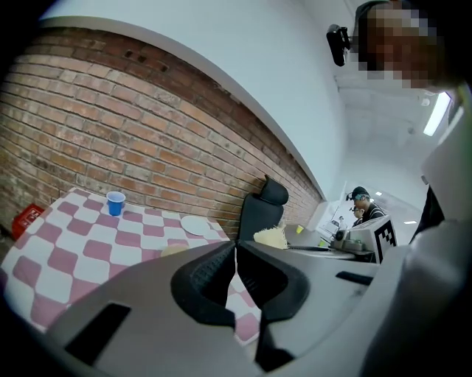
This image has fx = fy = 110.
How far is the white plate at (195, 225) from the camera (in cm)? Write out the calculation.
Physical size ≈ 16.0 cm
Opposite edges: (180, 221), (210, 229)
Size in pixels = √((210 - 180)² + (229 - 221)²) = 31 px
Depth = focal length · physical size / size in pixels = 110 · 16.0 / 31 = 56.8 cm
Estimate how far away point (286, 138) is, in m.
0.672
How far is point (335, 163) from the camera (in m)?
1.542
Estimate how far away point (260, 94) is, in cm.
44.2
